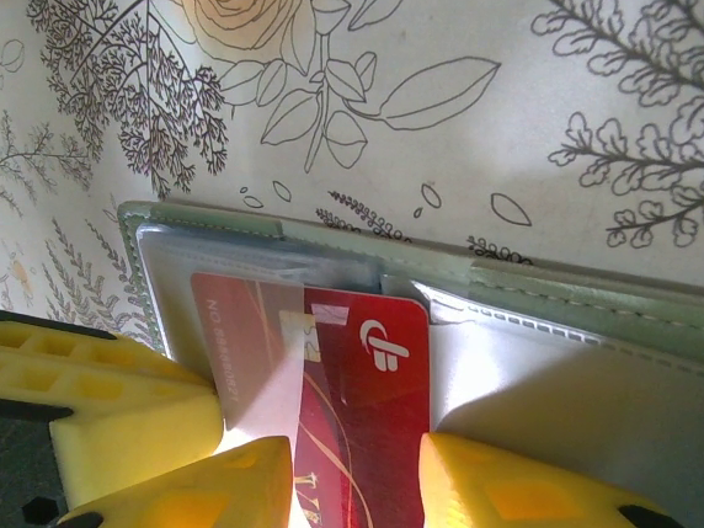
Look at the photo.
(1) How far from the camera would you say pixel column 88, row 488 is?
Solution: Approximately 3.6 inches
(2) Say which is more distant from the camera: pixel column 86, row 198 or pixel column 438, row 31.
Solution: Pixel column 86, row 198
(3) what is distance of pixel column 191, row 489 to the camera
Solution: Approximately 2.8 inches
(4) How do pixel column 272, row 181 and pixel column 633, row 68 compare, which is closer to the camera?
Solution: Pixel column 633, row 68
